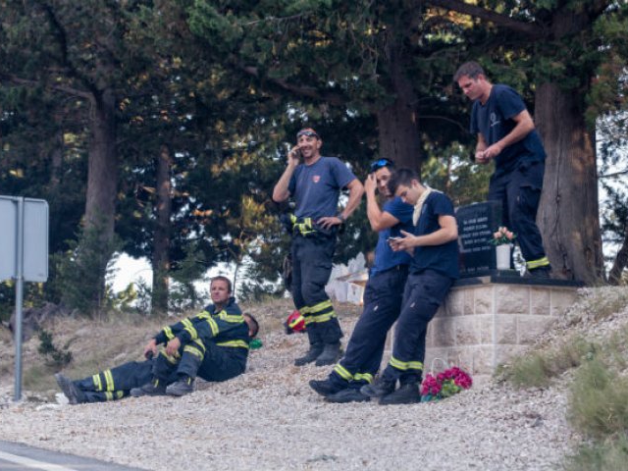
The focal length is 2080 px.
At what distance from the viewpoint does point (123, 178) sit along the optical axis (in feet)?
184

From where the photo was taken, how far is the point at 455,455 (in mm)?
12379

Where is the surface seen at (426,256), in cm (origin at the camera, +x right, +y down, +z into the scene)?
(90, 17, 1670)

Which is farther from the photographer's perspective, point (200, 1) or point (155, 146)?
point (155, 146)

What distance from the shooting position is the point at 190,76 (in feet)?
125

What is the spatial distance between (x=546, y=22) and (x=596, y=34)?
2669 millimetres

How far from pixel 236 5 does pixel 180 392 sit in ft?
33.2

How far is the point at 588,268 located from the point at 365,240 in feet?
59.0

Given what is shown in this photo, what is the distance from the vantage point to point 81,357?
2846 cm

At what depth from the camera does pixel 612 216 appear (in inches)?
1447

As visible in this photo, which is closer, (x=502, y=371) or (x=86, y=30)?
(x=502, y=371)

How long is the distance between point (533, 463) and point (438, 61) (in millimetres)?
18015

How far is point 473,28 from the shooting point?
101 ft

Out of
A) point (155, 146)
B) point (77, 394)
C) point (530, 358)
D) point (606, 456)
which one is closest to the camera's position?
point (606, 456)

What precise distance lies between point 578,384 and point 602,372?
0.62ft

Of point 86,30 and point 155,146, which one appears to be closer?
point 86,30

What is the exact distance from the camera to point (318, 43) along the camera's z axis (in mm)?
28654

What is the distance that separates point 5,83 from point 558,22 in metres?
16.2

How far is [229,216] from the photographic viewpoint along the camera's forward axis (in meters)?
54.0

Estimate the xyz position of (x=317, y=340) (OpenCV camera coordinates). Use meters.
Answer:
(0.03, 1.01, 20.20)

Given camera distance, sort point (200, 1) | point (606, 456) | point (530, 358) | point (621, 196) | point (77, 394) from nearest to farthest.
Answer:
point (606, 456) < point (530, 358) < point (77, 394) < point (200, 1) < point (621, 196)

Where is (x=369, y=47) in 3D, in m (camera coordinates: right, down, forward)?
(0.74, -2.52, 27.87)

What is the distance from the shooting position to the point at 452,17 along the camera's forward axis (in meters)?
31.4
